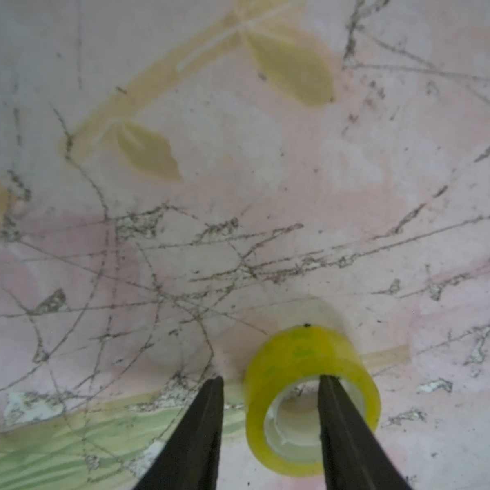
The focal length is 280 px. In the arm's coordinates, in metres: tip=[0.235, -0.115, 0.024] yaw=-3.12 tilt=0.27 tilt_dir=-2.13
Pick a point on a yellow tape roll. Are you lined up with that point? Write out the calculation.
Yellow tape roll: at (306, 351)
Spot straight below the gripper: (271, 394)
Error right in the image ≈ 0.012 m
Error up in the image ≈ 0.014 m
Image right, in the arm's axes = (cos(yaw), sin(yaw)) = (cos(-3.12), sin(-3.12)) = (-1.000, -0.022)
Image up, in the arm's axes = (-sin(yaw), cos(yaw)) = (0.022, -1.000)
Move = error right * image right + error up * image up = 0.012 * (-1.000, -0.022) + 0.014 * (0.022, -1.000) = (-0.012, -0.014) m
Goal = tip + move = (0.235, -0.115) + (-0.012, -0.014) = (0.223, -0.129) m
Distance to move = sqrt((-0.012)^2 + (-0.014)^2) = 0.018 m
Lined up (within 0.02 m)? 0.018 < 0.02, so yes
